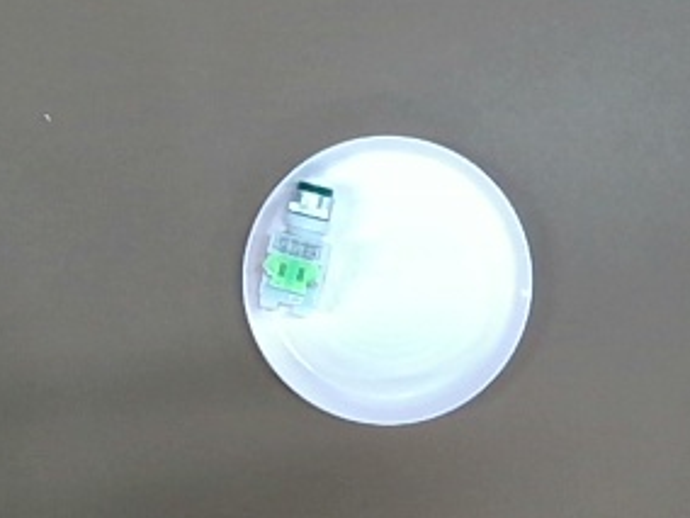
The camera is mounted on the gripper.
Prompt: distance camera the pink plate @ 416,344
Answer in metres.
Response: 0.613 m

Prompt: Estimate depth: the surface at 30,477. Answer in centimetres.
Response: 63.8 cm

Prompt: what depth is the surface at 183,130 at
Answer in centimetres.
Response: 62.0 cm

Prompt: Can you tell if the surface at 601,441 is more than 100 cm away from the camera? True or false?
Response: False

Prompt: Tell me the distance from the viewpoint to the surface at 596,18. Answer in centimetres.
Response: 59.6 cm

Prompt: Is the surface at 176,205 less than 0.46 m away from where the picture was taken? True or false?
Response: False

